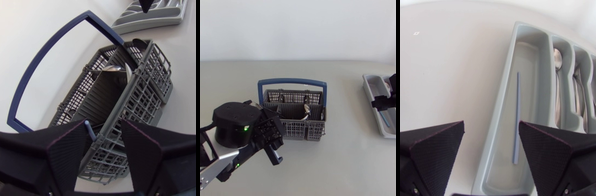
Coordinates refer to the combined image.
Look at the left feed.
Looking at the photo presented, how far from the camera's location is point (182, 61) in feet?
0.74

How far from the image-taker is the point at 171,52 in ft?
0.86

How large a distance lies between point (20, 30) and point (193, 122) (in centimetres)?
81.6

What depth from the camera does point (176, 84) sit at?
0.22 metres

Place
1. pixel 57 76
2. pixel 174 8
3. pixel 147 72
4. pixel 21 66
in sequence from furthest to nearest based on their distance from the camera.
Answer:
pixel 57 76 > pixel 21 66 > pixel 174 8 > pixel 147 72

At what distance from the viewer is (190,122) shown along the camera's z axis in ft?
0.53

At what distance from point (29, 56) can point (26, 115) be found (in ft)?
1.10

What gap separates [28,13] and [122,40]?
68.0 centimetres

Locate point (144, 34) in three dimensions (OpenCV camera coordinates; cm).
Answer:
(17.2, -23.6, 39.1)

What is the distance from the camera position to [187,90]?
0.629 ft

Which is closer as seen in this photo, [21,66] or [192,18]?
[192,18]

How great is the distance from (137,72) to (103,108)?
0.09 m

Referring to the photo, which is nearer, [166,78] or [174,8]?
[166,78]

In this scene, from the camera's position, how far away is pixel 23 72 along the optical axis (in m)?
0.58

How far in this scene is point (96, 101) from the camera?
0.21 m

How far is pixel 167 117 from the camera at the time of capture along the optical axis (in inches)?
7.85

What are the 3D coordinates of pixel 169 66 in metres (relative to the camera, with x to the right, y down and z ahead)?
(0.122, -0.052, 0.181)
